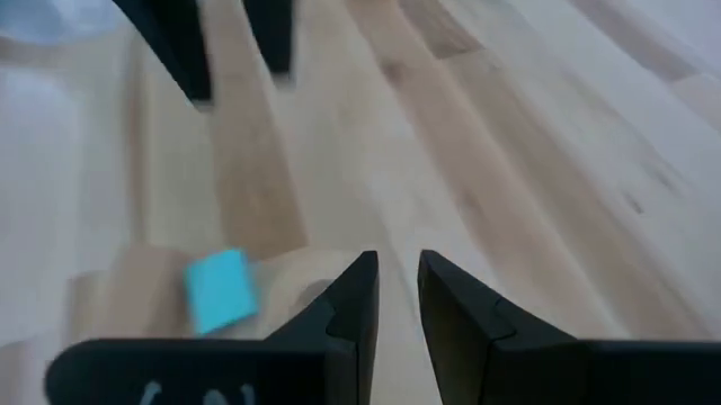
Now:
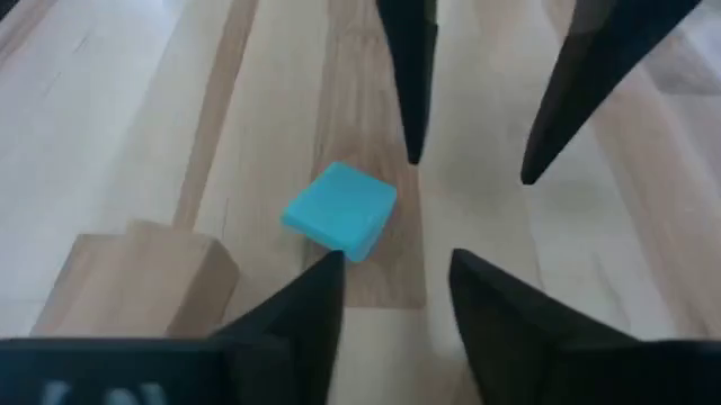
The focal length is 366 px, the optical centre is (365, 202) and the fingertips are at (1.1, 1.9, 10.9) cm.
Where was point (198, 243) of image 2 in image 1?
[163, 253]
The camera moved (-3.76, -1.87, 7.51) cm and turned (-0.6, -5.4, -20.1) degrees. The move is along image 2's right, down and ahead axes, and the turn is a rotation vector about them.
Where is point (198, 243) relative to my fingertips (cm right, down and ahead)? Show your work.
In image 1: (163, 253)
Lens distortion: small
Without the rotation = (163, 253) rotated by (0.6, 5.4, 20.1) degrees = (201, 184)
Shift in y = 184 - 243 = -59 px
Pixels from centre = 184 - 202 = -18 px
Depth = (focal length · move down - pixels from centre · move ahead) / shift = (366 · (-1.87) - (-18) · 7.51) / (-59) = (-684.42 - (-135.18)) / (-59) = -549.24 / (-59) = 9.3 cm
Right of the camera = (x - centre x) · depth / focal length = (198 - 365) · 9.3 / 366 = -4.2 cm
Down from the camera = (y - centre y) · depth / focal length = (243 - 202) · 9.3 / 366 = 1.0 cm
From the fingertips = (right, down, depth) - fingertips = (-4.2, 1.0, 9.3) - (1.1, 1.9, 10.9) = (-5.3, -0.9, -1.6) cm
Is that point where the fingertips would close? no
